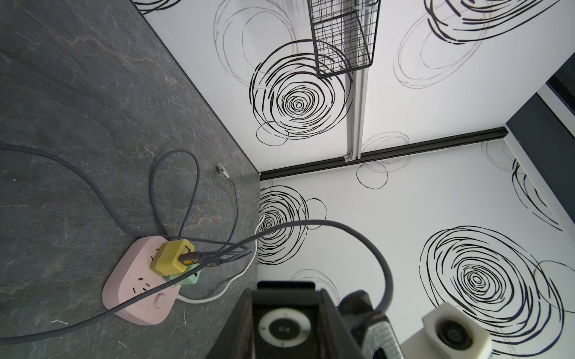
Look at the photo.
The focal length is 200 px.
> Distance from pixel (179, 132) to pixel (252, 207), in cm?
38.3cm.
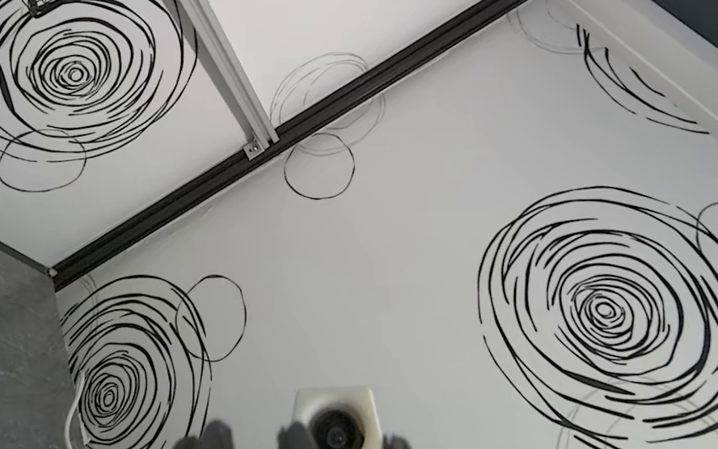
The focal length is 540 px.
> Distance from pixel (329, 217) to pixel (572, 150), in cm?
36.4cm.
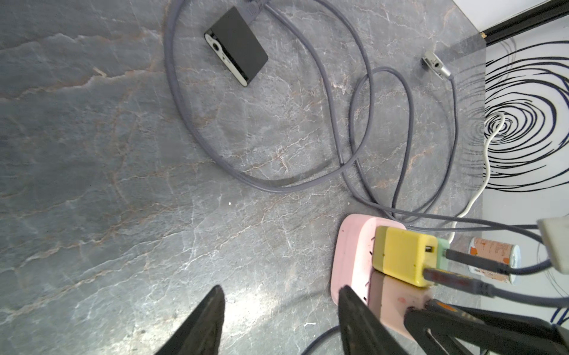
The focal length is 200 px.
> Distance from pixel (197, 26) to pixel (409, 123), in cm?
29.2cm.
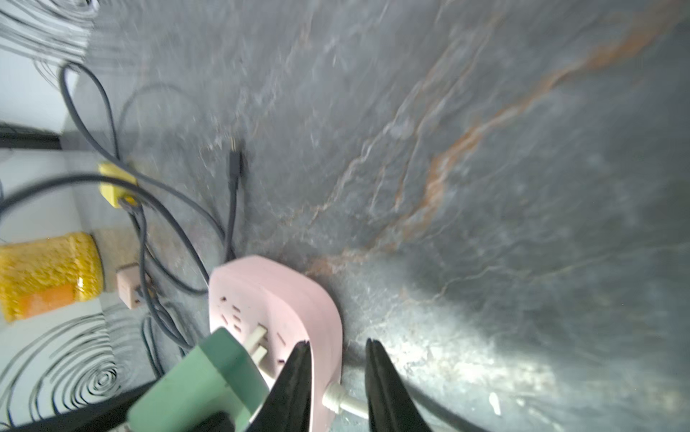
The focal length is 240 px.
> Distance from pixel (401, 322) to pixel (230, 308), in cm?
10.4cm.
